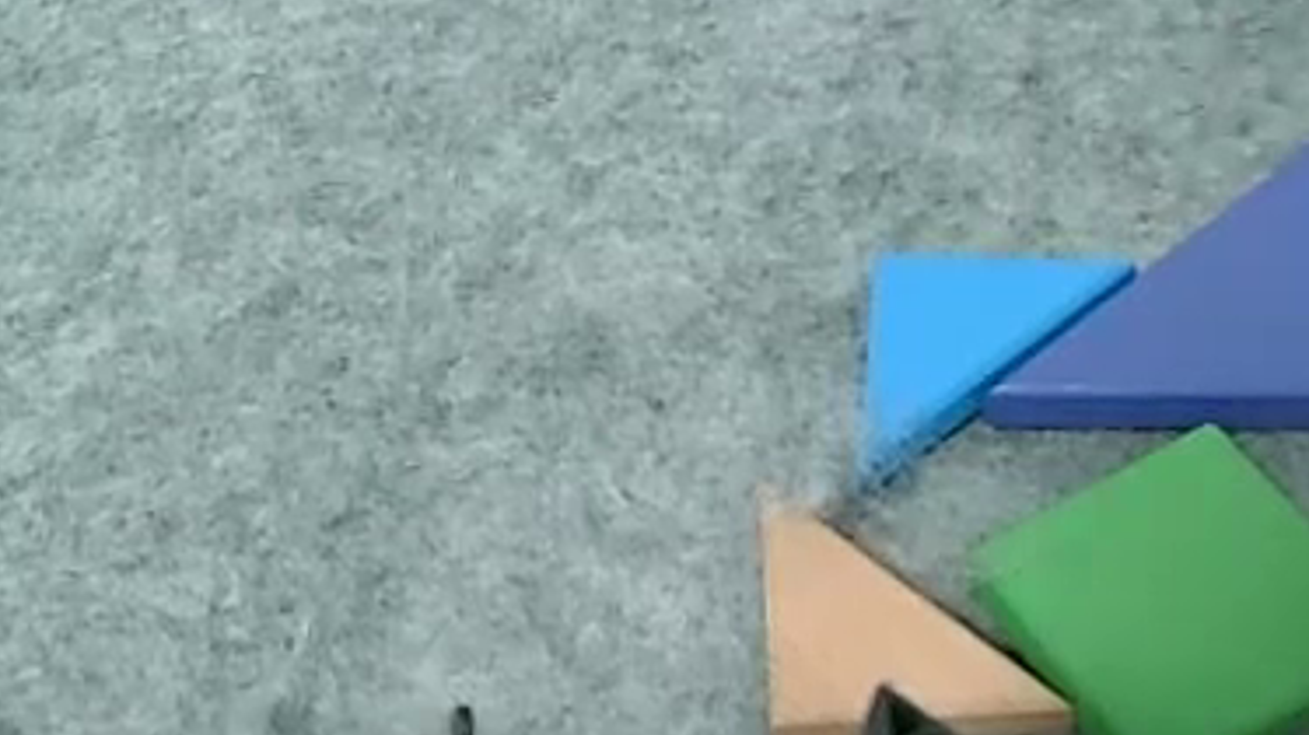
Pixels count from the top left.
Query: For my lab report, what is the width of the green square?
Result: In reality, the green square is 3 cm wide.
